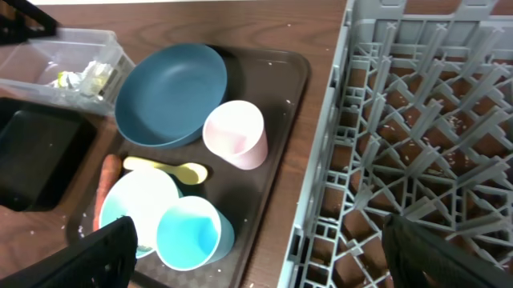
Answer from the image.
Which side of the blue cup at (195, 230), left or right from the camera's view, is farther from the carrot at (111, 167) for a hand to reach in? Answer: right
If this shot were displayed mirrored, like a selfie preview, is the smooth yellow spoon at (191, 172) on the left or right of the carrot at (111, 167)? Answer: left
